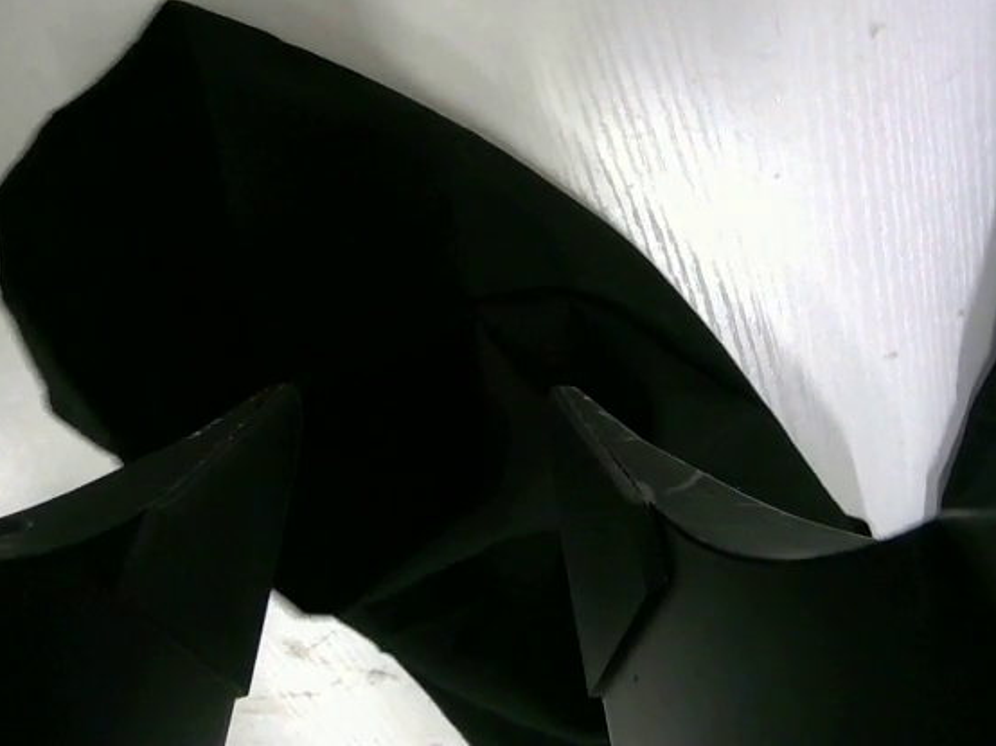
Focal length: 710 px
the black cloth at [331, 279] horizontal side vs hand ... Left.
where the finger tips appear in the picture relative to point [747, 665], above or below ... Above.
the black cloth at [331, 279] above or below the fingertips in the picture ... Above.
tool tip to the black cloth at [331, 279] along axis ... 0.058 m.
